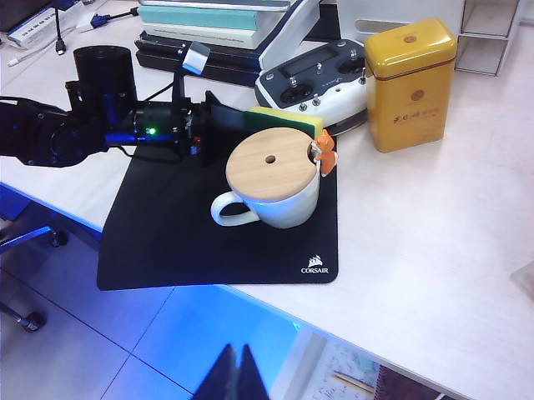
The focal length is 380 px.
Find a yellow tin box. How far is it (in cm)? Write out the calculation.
Pixel: (410, 82)
Opposite edges: (410, 23), (413, 145)
Size in the image = √((413 − 410)² + (145 − 23)²) = 122 px
Actual size ≈ 14.3 cm
Distance = focal length × actual size / size in the image = 380 × 14.3 / 122 = 44.5 cm
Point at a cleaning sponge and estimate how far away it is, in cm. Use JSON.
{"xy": [284, 122], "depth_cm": 45.9}
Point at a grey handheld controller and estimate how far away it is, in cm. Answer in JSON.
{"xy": [321, 82], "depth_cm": 51.0}
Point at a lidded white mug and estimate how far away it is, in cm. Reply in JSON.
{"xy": [269, 187], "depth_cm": 39.1}
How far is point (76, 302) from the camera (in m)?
1.392
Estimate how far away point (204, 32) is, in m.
0.648
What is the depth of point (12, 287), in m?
1.508
